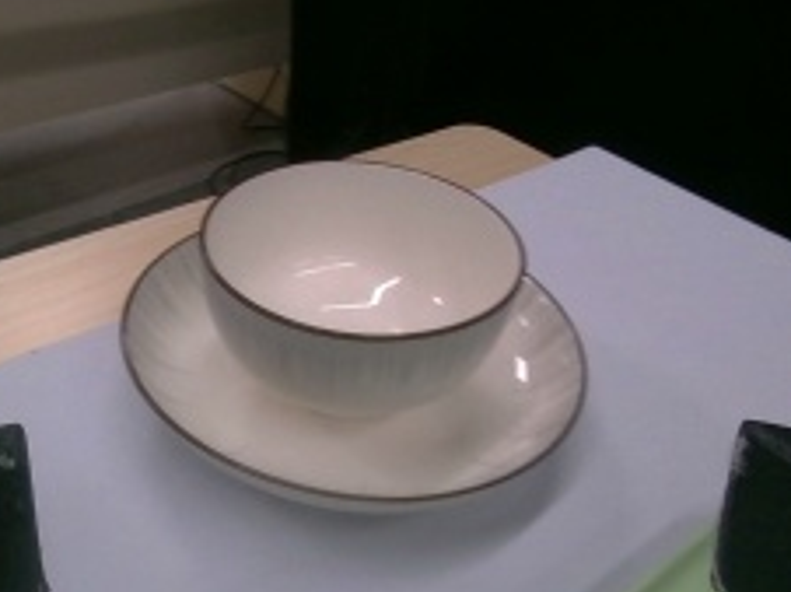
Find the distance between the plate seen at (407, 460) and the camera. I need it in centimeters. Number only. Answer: 28.3
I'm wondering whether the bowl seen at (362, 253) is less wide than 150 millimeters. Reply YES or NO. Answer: YES
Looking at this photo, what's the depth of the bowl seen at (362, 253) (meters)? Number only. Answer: 0.318
